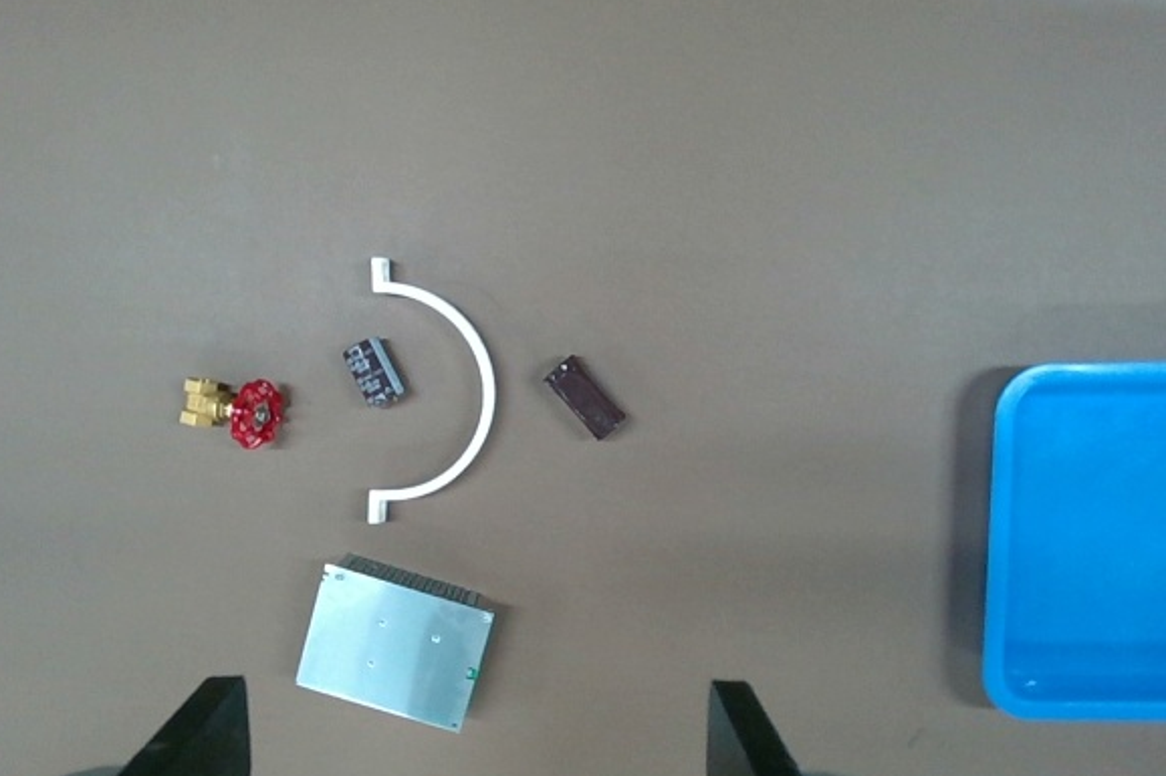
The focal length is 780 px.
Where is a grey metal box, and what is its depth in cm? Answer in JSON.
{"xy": [396, 639], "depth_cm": 57.7}
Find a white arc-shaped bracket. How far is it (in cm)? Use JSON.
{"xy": [380, 498], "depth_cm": 58.3}
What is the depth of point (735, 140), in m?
0.570
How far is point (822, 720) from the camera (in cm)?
61.0
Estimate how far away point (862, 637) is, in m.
0.602
